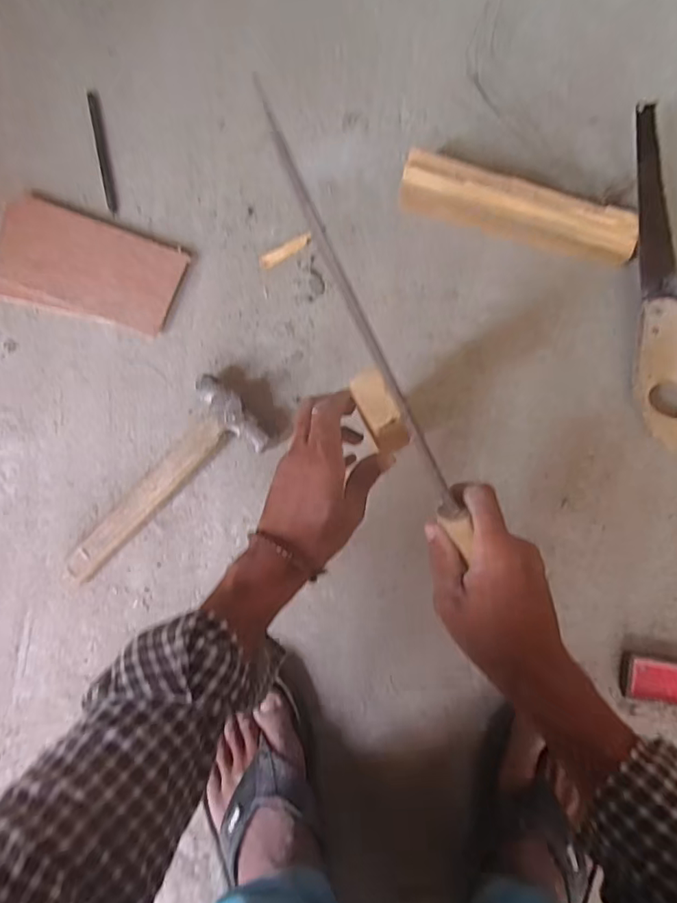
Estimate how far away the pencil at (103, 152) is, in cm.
55.4
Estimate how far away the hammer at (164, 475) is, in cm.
51.2
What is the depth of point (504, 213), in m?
0.481
